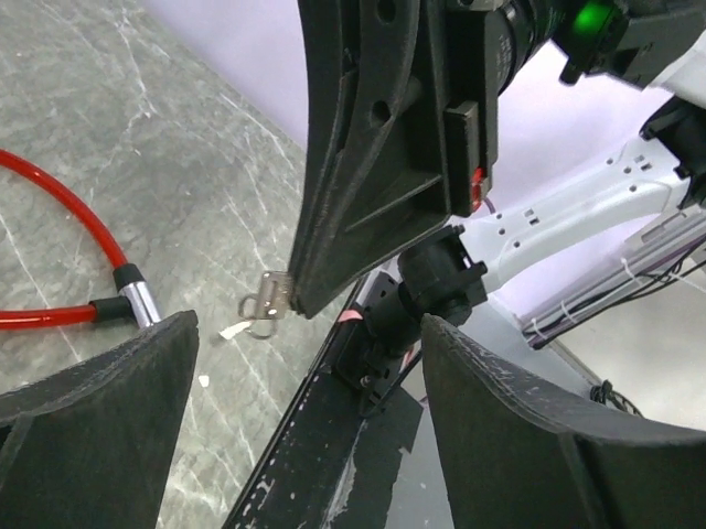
Is it the surface at x=466, y=193 or the surface at x=478, y=359 that's farther from the camera?
A. the surface at x=478, y=359 B. the surface at x=466, y=193
Answer:
B. the surface at x=466, y=193
How far away does the surface at x=382, y=184 sit from the point where this was shot?
A. 19.3 cm B. 28.7 cm
Answer:
A. 19.3 cm
From this vantage point, how far off is the surface at x=386, y=314?
A. 26.1 cm B. 51.5 cm
Answer:
B. 51.5 cm
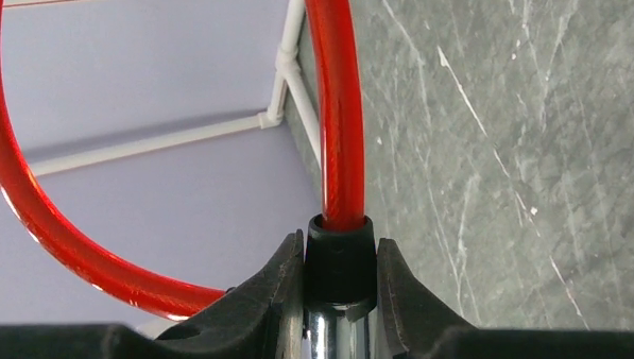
Is it the surface at x=372, y=326 or the surface at x=204, y=330 that's farther from the camera?
A. the surface at x=204, y=330 B. the surface at x=372, y=326
Answer:
B. the surface at x=372, y=326
How far away does the surface at x=496, y=195 sit from the point where this was shot?
A. 39.4 cm B. 23.2 cm
Answer:
A. 39.4 cm
From this vantage point, how far off is the surface at x=324, y=357?
A. 13.3 cm B. 54.4 cm C. 26.9 cm
Answer:
A. 13.3 cm
